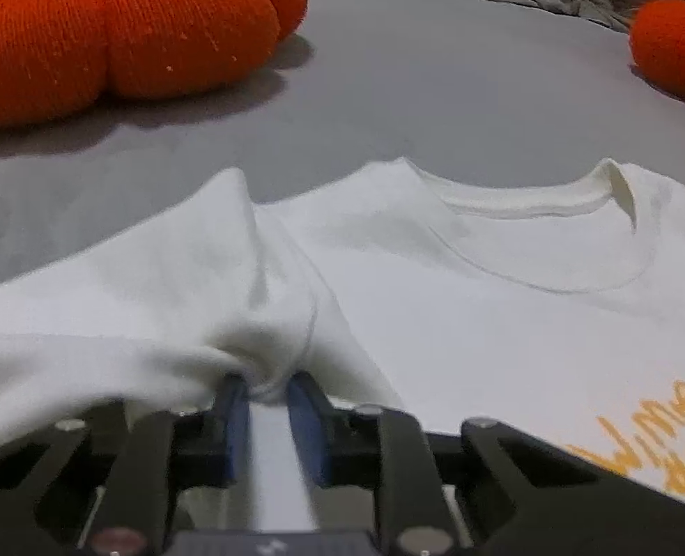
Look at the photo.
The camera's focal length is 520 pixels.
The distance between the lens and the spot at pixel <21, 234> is 20.2 centimetres.
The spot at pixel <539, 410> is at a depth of 16.5 centimetres.
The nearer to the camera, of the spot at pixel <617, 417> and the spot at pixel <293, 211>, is the spot at pixel <617, 417>.
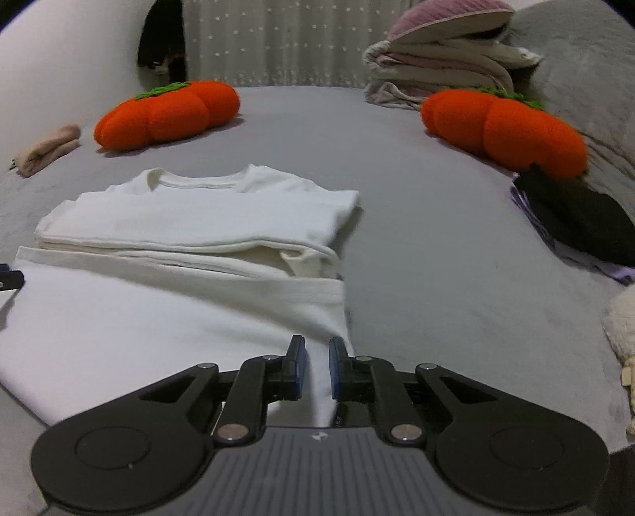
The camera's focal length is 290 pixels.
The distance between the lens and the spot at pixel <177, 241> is 21.4 centimetres.
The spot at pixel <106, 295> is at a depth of 18.4 centimetres.
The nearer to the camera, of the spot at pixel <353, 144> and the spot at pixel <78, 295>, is the spot at pixel <78, 295>.
